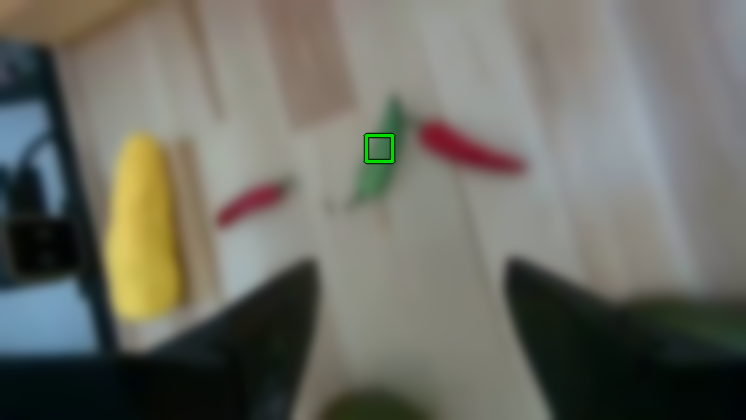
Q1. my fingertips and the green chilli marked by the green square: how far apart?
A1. approx. 10.6 cm

